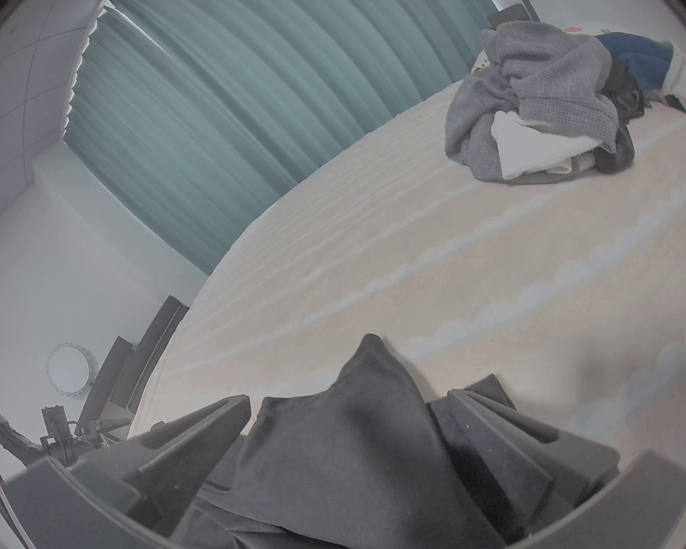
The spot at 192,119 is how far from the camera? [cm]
roughly 115.8 cm
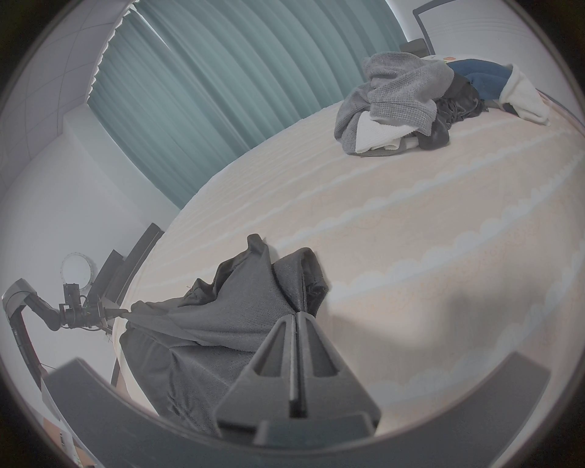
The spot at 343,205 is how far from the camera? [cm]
roughly 17.7 cm
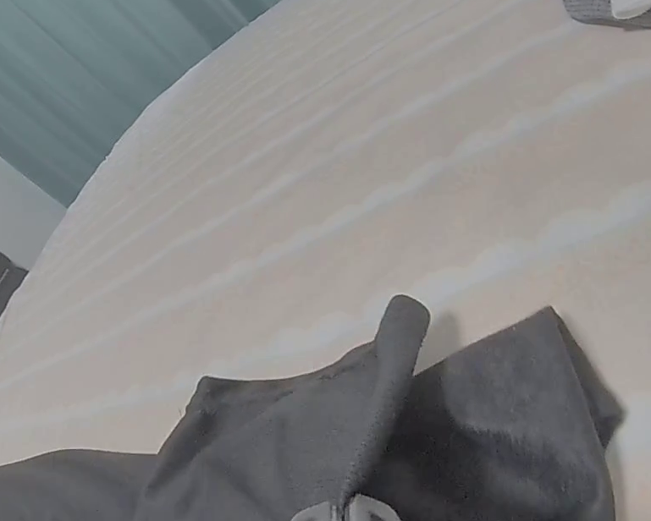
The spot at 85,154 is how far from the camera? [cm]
roughly 204.7 cm
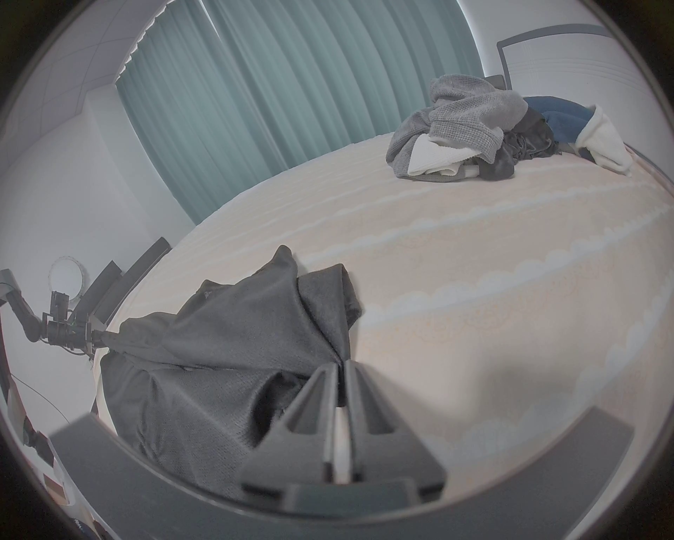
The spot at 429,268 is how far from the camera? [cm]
roughly 11.7 cm
